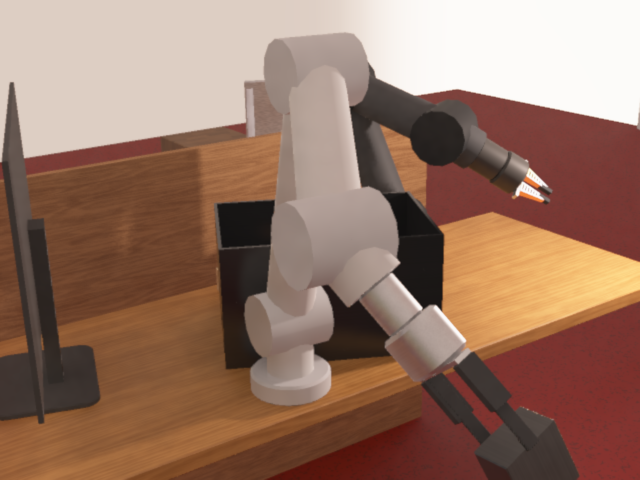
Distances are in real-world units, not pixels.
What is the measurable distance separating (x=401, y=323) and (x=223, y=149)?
1.249 meters

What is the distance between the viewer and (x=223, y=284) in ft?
4.992

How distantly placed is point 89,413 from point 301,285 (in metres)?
0.597

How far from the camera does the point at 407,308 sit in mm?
1007

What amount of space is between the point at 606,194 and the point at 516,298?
10.964ft

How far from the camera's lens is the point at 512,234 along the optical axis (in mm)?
2195

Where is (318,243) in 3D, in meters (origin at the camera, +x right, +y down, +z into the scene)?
(-0.002, 0.004, 0.974)

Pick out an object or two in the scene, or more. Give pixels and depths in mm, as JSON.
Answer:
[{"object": "block", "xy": [524, 463], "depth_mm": 967}]

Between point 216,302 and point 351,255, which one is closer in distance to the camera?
point 351,255

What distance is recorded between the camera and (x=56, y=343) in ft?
4.915

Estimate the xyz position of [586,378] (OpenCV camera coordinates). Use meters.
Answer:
(0.881, 0.458, 3.030)

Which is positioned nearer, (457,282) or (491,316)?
(491,316)

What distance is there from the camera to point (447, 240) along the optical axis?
2.165 meters

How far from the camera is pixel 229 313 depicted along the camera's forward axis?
154.1 cm

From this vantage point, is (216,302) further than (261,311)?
Yes

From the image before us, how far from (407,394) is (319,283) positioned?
1.828m

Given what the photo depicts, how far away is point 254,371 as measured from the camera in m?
1.492

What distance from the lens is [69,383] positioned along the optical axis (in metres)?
1.518
